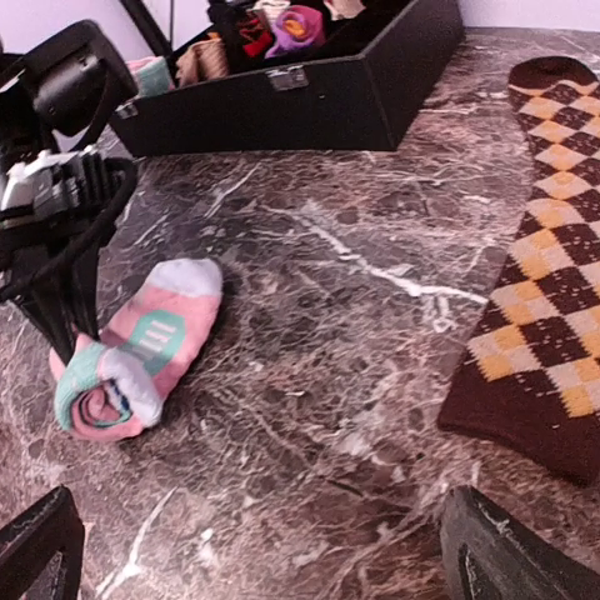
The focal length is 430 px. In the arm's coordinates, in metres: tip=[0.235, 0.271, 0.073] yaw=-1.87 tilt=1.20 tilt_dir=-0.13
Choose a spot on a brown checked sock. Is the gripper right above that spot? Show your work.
Brown checked sock: at (545, 374)
Spot straight below the gripper: (338, 550)
Offset right in the image ~ 0.094 m
Offset up in the image ~ 0.050 m
Image right, in the arm's axes = (cos(yaw), sin(yaw)) = (cos(-1.87), sin(-1.87)) = (-0.295, -0.956)
Image up, in the arm's axes = (-sin(yaw), cos(yaw)) = (0.956, -0.295)
Move = offset right * image right + offset up * image up = 0.094 * (-0.295, -0.956) + 0.050 * (0.956, -0.295) = (0.020, -0.105) m
Target = tip + move = (0.235, 0.271) + (0.020, -0.105) = (0.255, 0.166) m
Length of the move = sqrt(0.020**2 + (-0.105)**2) = 0.107 m
Lined up (within 0.02 m)? 0.107 >= 0.02, so no
